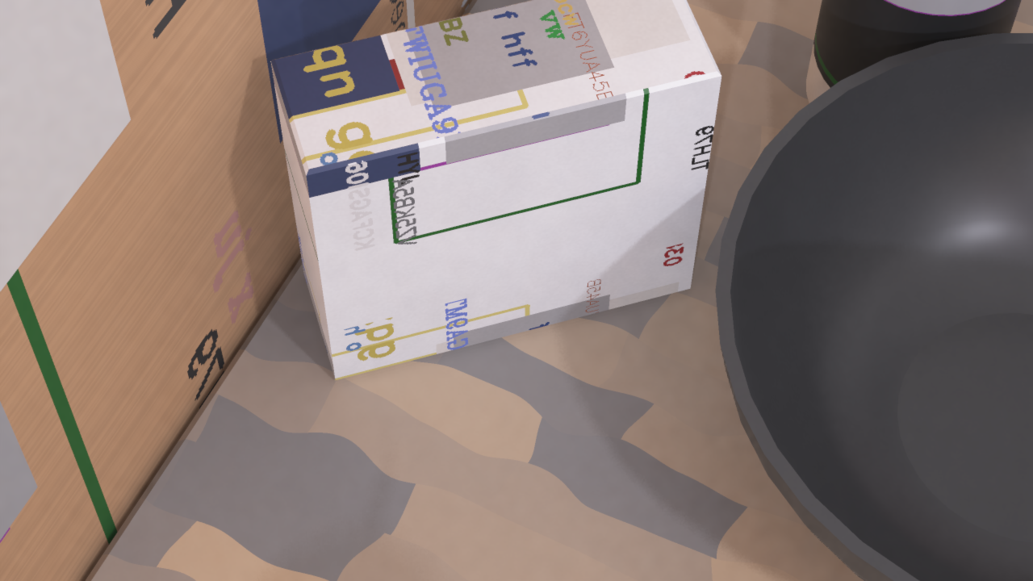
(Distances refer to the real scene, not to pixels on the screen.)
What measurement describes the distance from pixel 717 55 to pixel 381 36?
12.7 cm

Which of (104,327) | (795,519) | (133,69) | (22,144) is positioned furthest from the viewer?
(795,519)

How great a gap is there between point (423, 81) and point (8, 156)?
0.306 feet

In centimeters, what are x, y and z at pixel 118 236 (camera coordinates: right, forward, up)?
(-7.5, 37.1, 1.0)

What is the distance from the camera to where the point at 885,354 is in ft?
1.442

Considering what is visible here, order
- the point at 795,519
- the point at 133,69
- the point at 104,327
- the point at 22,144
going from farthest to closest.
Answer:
the point at 795,519, the point at 104,327, the point at 133,69, the point at 22,144

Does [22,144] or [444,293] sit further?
[444,293]

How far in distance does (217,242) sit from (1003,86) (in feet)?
0.582

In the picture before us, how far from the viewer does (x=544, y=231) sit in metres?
0.415

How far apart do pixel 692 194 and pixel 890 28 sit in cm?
6.1

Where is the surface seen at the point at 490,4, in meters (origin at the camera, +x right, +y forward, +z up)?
(-0.007, 0.501, 0.073)

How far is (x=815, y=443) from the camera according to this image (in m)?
0.418

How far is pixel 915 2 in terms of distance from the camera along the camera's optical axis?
1.401 ft

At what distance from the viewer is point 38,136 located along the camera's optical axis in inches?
12.94

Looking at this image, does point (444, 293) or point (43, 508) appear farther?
point (444, 293)

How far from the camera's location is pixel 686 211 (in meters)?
0.426

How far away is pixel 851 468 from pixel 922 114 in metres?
0.082

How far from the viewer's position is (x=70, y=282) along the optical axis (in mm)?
360

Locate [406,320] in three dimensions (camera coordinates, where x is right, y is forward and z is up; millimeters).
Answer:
(-24, 428, -7)

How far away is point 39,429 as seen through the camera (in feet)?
1.222

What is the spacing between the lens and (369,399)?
438 mm

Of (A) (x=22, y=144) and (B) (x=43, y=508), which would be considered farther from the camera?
(B) (x=43, y=508)

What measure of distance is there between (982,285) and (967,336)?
0.55 inches
